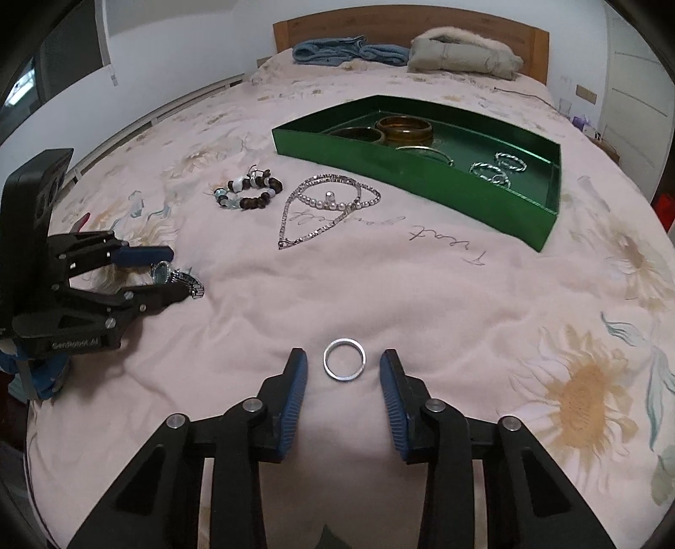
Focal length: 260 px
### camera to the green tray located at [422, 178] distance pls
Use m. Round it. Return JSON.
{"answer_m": 0.18}

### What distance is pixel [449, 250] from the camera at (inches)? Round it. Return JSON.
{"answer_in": 6}

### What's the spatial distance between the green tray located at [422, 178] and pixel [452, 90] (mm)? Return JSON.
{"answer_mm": 665}

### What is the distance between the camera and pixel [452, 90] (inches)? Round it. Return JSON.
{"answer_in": 22}

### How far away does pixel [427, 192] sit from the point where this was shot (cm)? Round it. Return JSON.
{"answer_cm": 19}

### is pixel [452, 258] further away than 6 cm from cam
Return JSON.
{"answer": true}

